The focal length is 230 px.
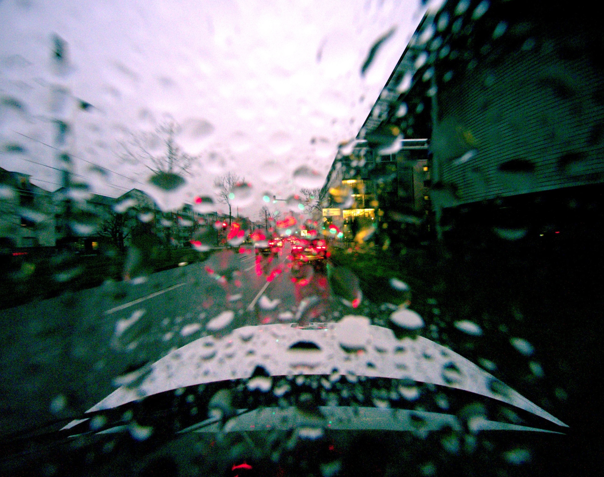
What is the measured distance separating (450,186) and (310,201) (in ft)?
44.3

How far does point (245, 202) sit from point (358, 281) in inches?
912

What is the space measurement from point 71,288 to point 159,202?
74.8 metres

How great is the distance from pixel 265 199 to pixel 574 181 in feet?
75.8

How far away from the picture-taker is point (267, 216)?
6548cm

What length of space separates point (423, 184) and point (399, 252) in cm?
4401

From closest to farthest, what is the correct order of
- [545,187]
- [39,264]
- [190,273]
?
1. [190,273]
2. [545,187]
3. [39,264]

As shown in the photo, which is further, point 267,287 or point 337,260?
point 337,260

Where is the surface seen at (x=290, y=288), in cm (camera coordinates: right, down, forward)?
(-73, 238, 1059)

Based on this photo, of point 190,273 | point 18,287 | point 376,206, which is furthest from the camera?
point 376,206

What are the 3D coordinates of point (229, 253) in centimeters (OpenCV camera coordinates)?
(-751, 159, 2211)

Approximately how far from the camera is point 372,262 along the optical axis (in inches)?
412

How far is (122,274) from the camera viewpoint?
9047 mm

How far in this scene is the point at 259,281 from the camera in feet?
26.3

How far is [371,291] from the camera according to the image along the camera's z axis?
6.54 m

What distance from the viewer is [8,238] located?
105ft

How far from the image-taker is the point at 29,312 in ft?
16.1

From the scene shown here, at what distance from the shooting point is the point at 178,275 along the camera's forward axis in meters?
9.50

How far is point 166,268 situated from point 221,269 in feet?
10.3

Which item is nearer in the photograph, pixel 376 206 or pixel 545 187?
pixel 545 187

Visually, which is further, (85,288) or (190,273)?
(190,273)

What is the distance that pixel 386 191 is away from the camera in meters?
53.2

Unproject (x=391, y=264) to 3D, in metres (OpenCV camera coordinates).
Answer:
(3.71, 1.17, 9.87)
